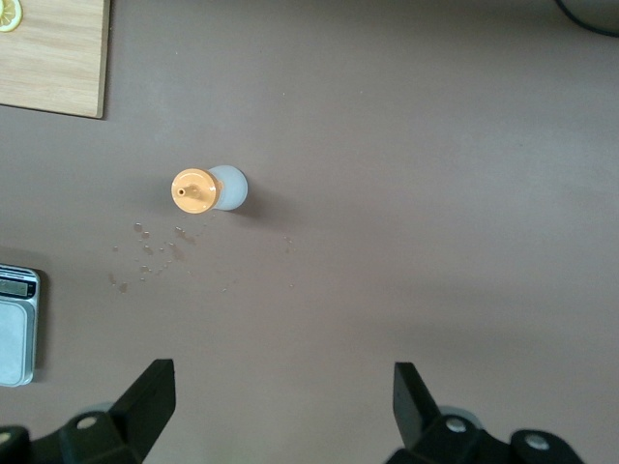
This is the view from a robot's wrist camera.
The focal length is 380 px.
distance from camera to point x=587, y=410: 64.0 cm
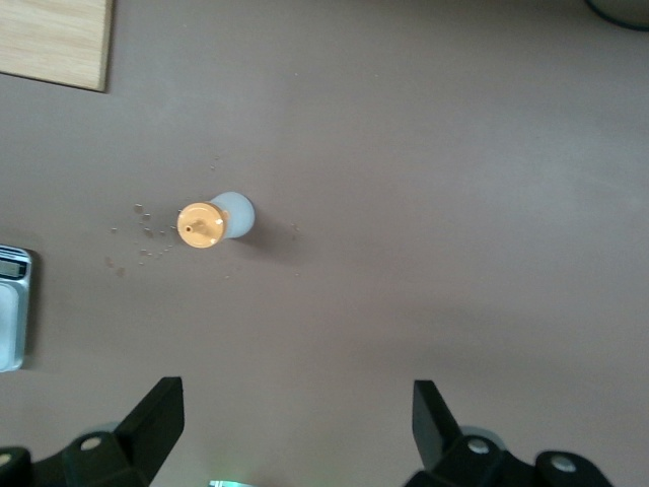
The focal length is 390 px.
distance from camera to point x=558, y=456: 9.8 cm
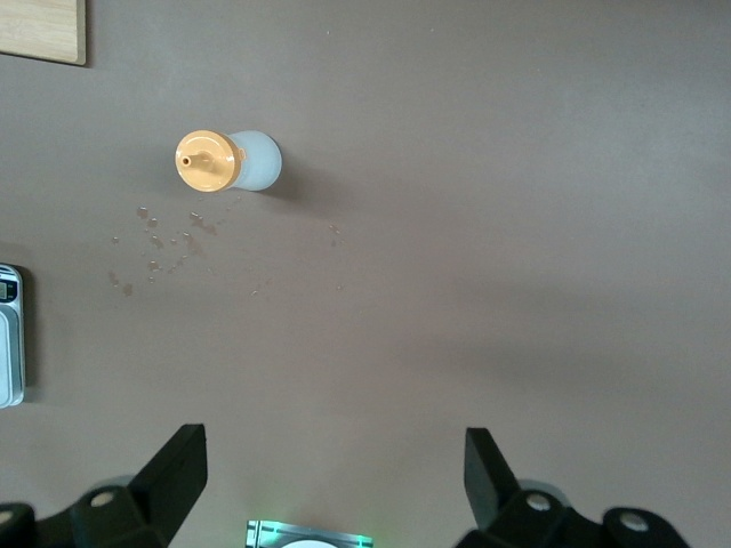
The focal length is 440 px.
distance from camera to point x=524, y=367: 60.1 cm
